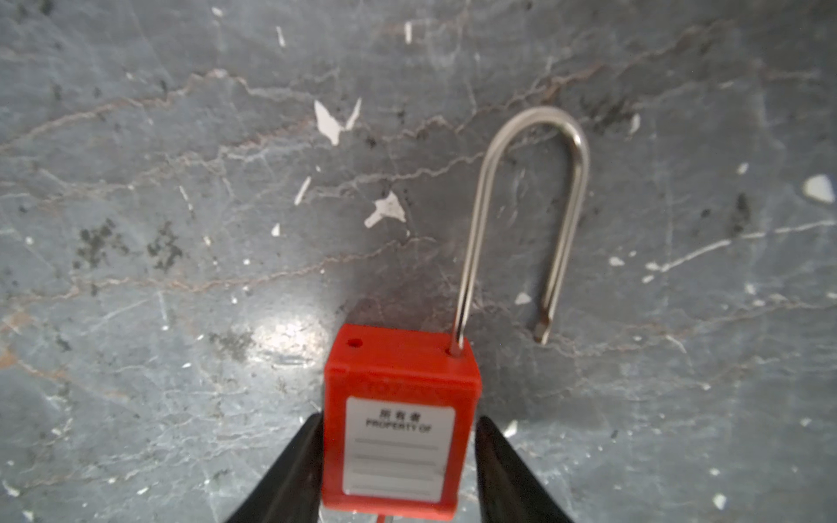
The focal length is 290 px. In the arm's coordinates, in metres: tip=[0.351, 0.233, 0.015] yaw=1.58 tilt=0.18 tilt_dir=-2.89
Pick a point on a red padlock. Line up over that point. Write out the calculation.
Red padlock: pixel (402, 378)
Where the gripper would land: (397, 429)
Gap right in the image: about 0.001 m
Gap up in the image: about 0.029 m
Image right, in the arm's axes = (cos(yaw), sin(yaw)) = (cos(1.58), sin(1.58)) = (-0.009, 1.000)
Image up, in the arm's axes = (-sin(yaw), cos(yaw)) = (-1.000, -0.009)
Move = gap right * image right + gap up * image up = 0.001 * (-0.009, 1.000) + 0.029 * (-1.000, -0.009) = (-0.029, 0.001) m
Target = tip + move = (0.351, 0.233) + (-0.029, 0.001) = (0.322, 0.234) m
Distance to move = sqrt((-0.029)^2 + 0.001^2) = 0.029 m
Lined up before moving (within 0.02 m)? 0.029 >= 0.02, so no
